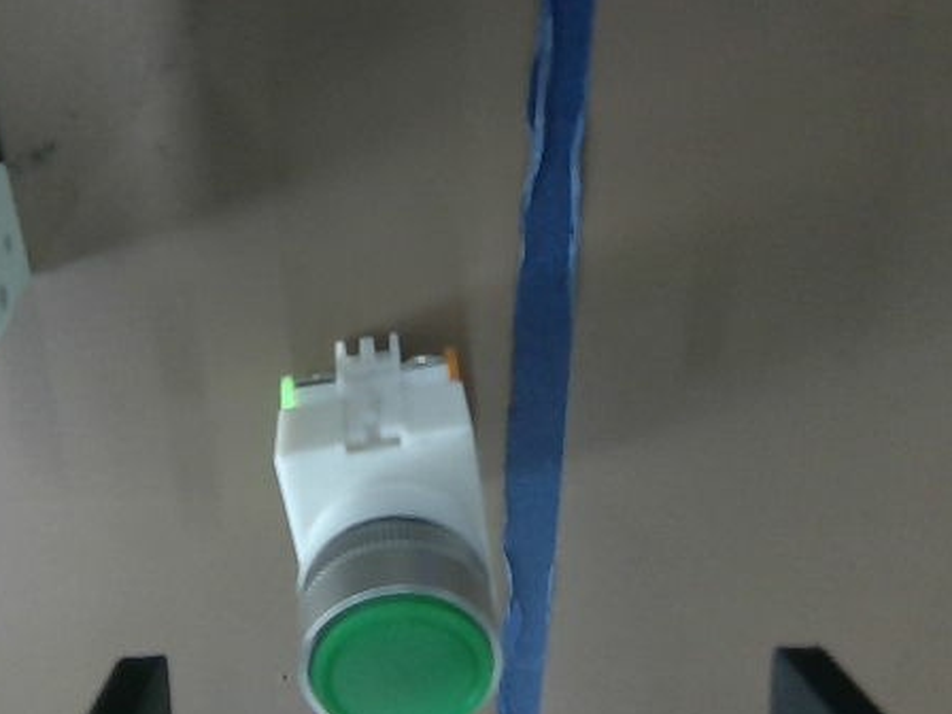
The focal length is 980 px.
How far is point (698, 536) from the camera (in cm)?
19.7
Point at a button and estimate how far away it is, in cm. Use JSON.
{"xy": [381, 545], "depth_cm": 13.1}
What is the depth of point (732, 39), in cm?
15.6
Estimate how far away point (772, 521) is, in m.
0.196
